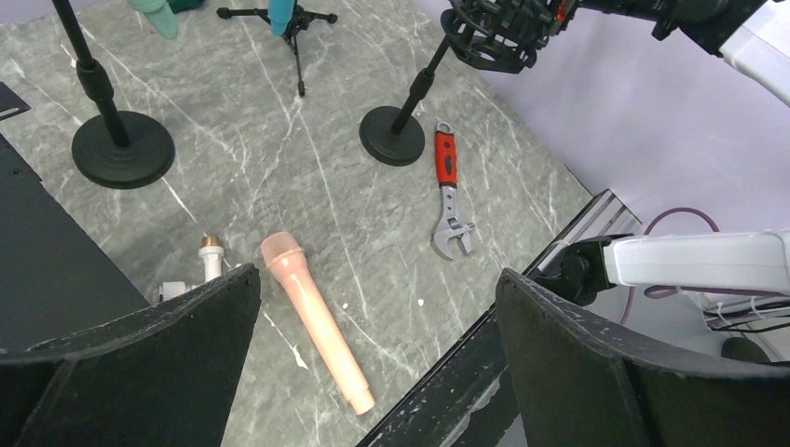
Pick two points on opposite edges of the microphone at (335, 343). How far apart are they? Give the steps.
Physical size ≈ 23.0 cm
Opposite edges: (272, 236), (372, 405)
Size in the image = sqrt((372 - 272)^2 + (405 - 236)^2) = 196 px
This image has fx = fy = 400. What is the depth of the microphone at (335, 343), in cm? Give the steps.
Depth = focal length * physical size / size in the image = 400 * 23.0 / 196 = 46.9 cm
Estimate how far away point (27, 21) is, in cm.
53.7
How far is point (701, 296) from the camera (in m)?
0.744
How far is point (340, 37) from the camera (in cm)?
71.6
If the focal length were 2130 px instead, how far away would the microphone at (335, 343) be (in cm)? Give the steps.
Depth = focal length * physical size / size in the image = 2130 * 23.0 / 196 = 249.9 cm
